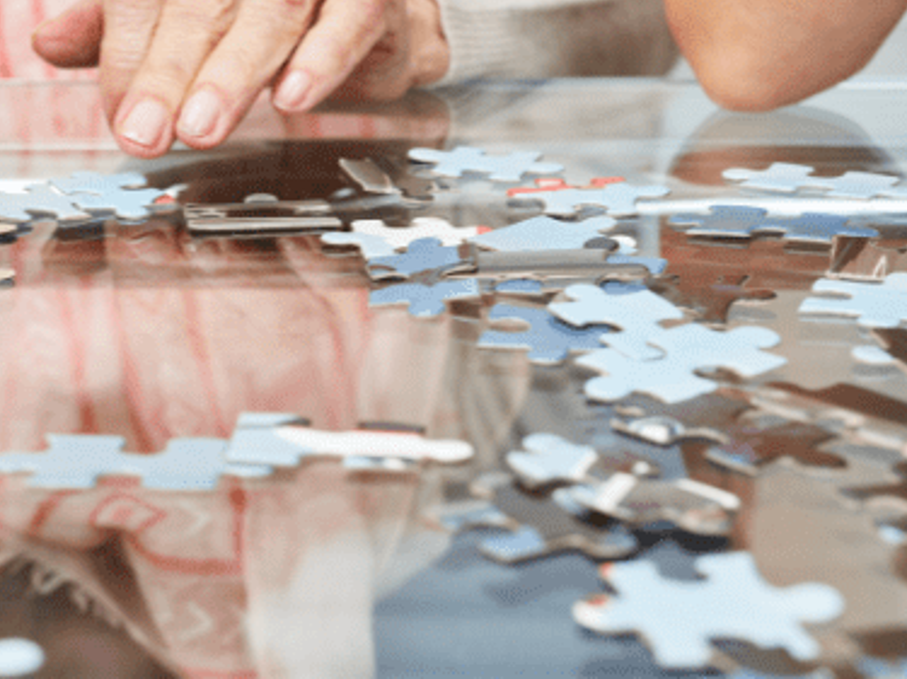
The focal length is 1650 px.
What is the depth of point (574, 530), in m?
0.28
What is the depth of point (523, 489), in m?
0.30
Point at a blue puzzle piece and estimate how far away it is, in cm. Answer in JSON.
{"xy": [540, 334], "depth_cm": 36.2}
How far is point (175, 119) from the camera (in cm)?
51.6
